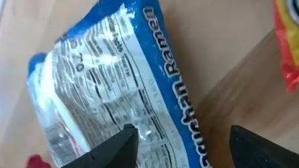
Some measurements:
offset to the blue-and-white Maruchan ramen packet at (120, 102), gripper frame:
4 centimetres to the left; 1 centimetre up; 2 centimetres forward
